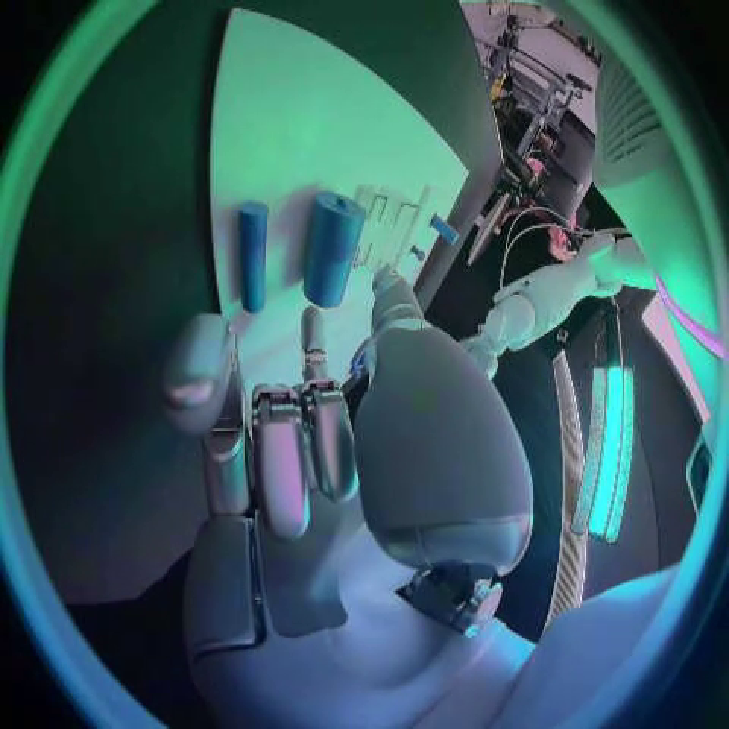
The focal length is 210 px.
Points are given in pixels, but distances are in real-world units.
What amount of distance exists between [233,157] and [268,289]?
0.073 metres

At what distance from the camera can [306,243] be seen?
0.427ft

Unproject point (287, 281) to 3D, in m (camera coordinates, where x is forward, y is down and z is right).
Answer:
(0.138, -0.047, -0.052)

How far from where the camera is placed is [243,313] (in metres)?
0.122

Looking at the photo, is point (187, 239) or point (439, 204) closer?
point (187, 239)

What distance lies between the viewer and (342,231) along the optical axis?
0.109 m

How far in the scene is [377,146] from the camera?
0.388 feet

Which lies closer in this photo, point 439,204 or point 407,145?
point 407,145

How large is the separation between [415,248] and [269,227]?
21.8 cm

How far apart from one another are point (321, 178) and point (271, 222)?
1.51 inches

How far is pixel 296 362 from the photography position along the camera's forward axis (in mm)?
210

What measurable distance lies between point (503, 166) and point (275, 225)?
29.37 inches

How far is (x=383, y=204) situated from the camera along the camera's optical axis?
0.148m

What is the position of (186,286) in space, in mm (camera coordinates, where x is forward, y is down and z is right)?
(81, -32, -91)

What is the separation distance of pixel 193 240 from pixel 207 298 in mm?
30

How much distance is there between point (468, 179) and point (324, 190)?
1.136ft

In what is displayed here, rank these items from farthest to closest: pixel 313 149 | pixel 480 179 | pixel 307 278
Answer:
pixel 480 179 > pixel 307 278 > pixel 313 149

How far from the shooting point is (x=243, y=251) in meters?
0.085

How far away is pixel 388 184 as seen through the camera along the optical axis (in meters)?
0.154

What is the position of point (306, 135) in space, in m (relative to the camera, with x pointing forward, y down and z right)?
(0.081, -0.096, -0.029)

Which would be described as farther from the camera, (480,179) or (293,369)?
(480,179)

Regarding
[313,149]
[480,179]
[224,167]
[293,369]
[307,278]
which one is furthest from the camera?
[480,179]

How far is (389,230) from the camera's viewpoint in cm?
17.5
